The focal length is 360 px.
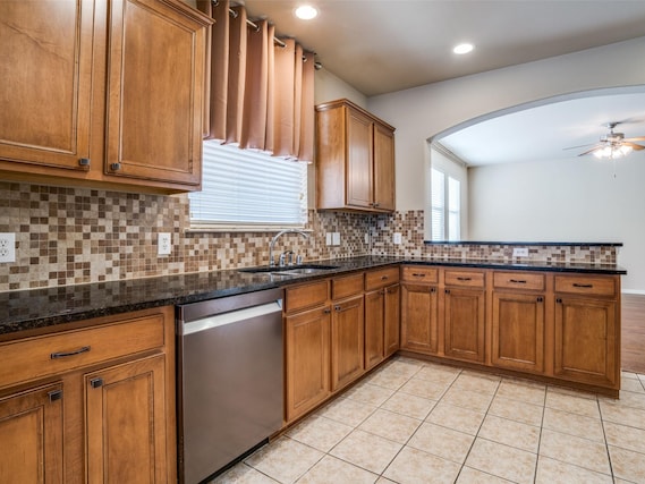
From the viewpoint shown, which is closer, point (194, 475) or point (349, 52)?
point (194, 475)

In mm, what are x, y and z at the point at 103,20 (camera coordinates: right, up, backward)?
(-879, 887, -1430)

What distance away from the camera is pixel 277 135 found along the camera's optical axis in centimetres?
268

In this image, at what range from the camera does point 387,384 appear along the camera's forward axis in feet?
9.18

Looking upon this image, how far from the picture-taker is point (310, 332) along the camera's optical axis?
219cm

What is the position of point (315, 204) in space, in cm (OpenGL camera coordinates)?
(-6, 34, -324)

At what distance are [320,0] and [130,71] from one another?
55.5 inches

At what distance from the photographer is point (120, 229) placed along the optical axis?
6.03 ft

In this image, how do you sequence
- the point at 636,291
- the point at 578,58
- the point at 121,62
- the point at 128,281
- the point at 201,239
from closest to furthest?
the point at 121,62 → the point at 128,281 → the point at 201,239 → the point at 578,58 → the point at 636,291

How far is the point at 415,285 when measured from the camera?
3.30 m

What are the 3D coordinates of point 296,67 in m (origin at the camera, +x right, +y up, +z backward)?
(-0.21, 1.36, -2.80)

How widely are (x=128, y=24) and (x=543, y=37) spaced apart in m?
2.92

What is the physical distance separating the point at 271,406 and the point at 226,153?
1630 millimetres

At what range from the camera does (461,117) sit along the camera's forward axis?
3543mm

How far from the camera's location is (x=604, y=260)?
9.73ft

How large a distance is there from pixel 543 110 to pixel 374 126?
2.50m

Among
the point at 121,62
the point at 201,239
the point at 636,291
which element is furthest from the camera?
the point at 636,291

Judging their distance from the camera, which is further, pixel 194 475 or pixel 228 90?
pixel 228 90

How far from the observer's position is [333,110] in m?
3.09

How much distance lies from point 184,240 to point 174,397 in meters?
0.97

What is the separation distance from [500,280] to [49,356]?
2.93 m

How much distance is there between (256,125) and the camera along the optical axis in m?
2.45
